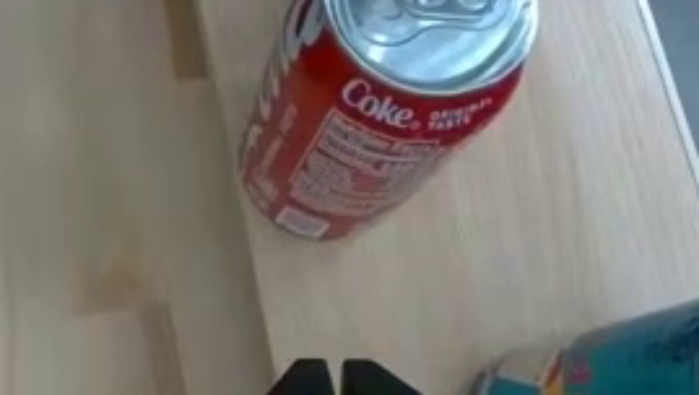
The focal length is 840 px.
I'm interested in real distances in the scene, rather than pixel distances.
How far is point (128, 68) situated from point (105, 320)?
112 mm

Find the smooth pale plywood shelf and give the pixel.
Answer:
[588, 240]

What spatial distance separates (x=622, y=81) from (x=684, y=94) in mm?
1240

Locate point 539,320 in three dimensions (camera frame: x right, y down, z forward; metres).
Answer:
(0.073, 0.049, 0.336)

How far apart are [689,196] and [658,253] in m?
0.032

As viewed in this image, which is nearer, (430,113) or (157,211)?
(430,113)

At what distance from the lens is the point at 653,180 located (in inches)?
14.63

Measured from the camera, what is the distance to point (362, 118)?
0.218 meters

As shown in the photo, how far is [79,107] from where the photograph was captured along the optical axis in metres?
0.356

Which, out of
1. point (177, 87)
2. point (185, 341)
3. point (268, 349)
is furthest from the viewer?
point (177, 87)

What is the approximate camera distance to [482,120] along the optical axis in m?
0.226

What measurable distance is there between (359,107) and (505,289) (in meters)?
0.146

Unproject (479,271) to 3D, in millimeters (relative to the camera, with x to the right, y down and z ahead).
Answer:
(50, 29, 336)

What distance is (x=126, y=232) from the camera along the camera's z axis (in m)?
0.345

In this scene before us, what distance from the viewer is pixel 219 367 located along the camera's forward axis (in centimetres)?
33.9

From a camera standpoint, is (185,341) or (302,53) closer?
(302,53)

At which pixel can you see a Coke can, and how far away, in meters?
(385,66), 0.210 meters

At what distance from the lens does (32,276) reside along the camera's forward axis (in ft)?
1.080

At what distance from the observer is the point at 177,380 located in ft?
1.092
